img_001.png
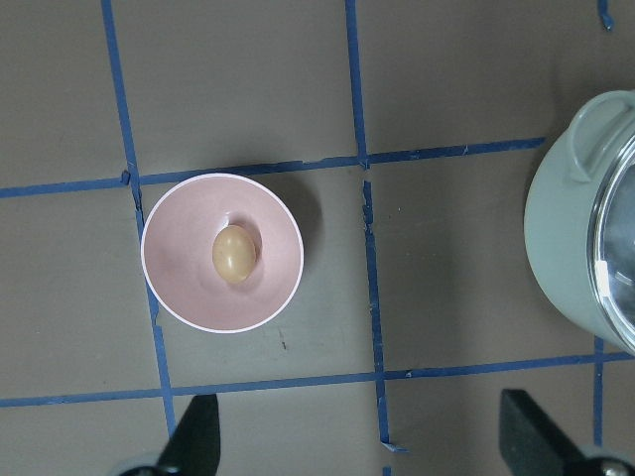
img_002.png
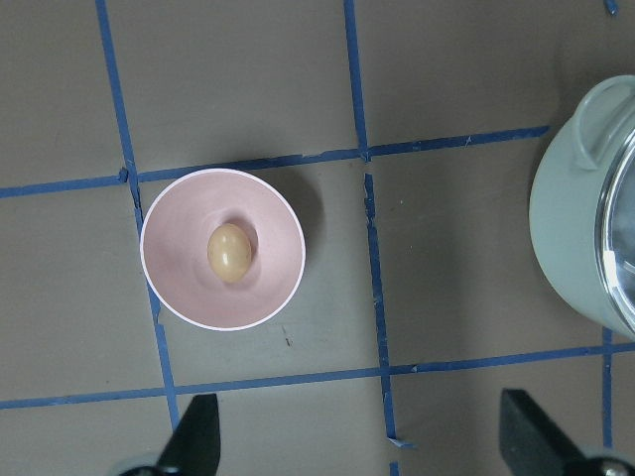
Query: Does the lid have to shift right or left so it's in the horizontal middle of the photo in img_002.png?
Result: left
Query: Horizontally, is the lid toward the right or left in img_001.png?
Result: right
